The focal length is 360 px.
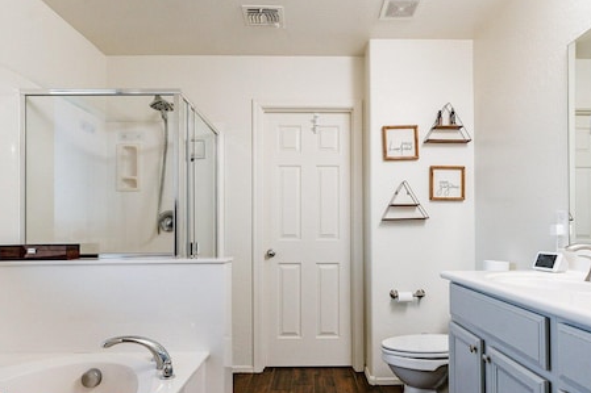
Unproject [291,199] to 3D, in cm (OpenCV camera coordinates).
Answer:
(-2, 3, 279)

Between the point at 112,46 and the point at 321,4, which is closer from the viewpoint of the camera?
the point at 321,4

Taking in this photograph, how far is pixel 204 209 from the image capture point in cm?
241

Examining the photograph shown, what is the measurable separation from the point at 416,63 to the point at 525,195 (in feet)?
3.97

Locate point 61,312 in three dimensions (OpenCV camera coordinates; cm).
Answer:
(-110, 55, 174)

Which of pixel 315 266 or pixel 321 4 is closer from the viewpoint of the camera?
pixel 321 4

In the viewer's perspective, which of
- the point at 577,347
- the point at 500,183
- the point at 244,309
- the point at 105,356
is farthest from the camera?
the point at 244,309

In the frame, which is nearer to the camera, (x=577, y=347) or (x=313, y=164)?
(x=577, y=347)

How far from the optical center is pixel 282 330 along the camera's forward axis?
2.71 meters

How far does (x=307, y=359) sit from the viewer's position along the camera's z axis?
8.77ft

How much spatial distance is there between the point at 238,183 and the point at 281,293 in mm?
900

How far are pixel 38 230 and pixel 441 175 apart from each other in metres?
2.45

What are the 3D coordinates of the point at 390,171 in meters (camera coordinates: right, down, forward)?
(0.66, -0.17, 2.47)

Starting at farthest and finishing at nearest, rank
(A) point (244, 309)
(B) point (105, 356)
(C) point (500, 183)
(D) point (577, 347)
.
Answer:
1. (A) point (244, 309)
2. (C) point (500, 183)
3. (B) point (105, 356)
4. (D) point (577, 347)

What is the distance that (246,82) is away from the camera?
9.29 ft

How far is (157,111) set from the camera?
7.00ft

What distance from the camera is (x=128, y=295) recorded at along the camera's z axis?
1.74 m

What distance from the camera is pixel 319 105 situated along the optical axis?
2.78 m

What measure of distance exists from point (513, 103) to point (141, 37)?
2409 mm

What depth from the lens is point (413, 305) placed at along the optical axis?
93.9 inches

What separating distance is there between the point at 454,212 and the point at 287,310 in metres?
1.42

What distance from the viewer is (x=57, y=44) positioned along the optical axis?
7.72 feet

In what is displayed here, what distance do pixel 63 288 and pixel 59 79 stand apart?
4.39 feet
